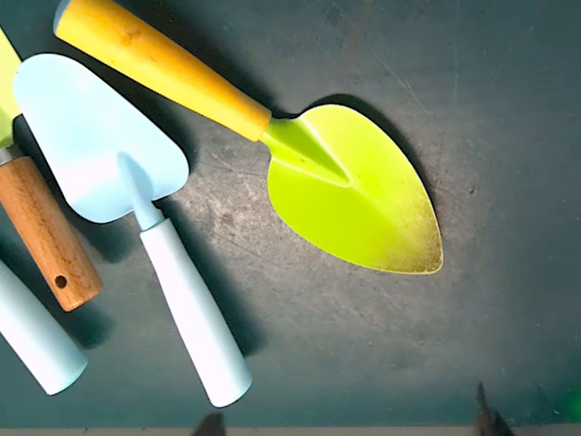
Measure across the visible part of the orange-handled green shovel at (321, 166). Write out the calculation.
True span ≈ 18.2 cm
Edges: (150, 26), (441, 264)
Apparent span = √((441 - 150)² + (264 - 26)²) = 376 px
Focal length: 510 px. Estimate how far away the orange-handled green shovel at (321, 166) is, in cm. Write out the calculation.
Distance from the camera = focal length · true span / apparent span = 510 · 18.2 / 376 = 24.7 cm
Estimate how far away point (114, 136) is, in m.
0.264
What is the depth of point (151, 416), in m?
0.341
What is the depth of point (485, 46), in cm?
24.8
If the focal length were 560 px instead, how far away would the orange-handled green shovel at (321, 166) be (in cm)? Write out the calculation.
Distance from the camera = focal length · true span / apparent span = 560 · 18.2 / 376 = 27.1 cm
